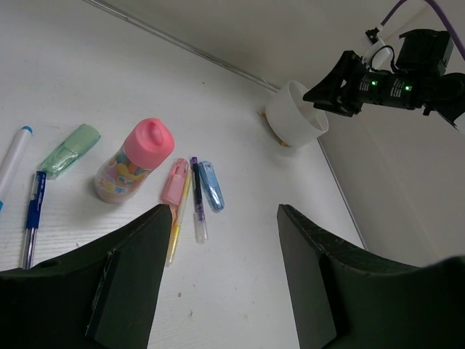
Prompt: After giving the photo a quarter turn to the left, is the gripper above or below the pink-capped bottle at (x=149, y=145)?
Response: Above

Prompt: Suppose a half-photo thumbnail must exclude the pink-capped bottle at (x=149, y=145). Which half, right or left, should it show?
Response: Right

